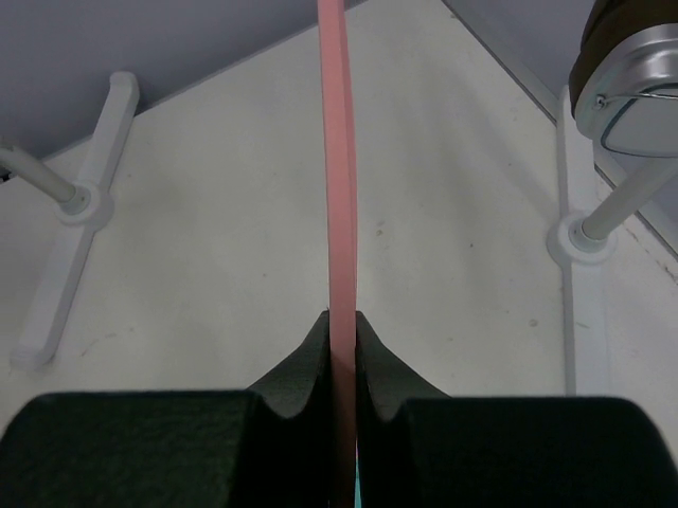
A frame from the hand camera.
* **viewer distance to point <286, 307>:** 43.9 centimetres
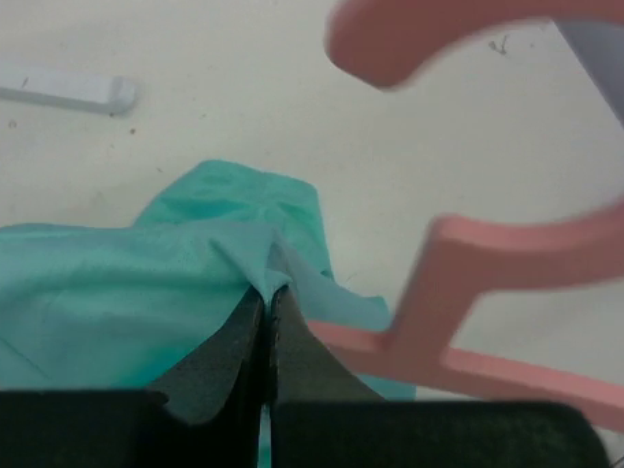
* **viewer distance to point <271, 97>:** 55.8 centimetres
